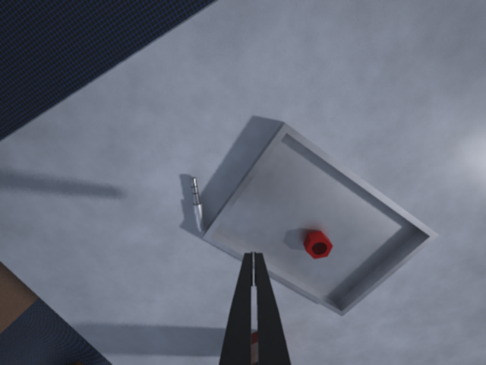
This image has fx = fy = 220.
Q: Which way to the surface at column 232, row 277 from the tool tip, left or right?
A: left
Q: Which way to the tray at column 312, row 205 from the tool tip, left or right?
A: right
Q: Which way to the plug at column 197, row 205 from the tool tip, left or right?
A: left
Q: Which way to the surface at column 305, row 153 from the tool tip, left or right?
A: right
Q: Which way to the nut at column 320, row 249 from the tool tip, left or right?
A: right
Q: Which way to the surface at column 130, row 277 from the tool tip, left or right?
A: left
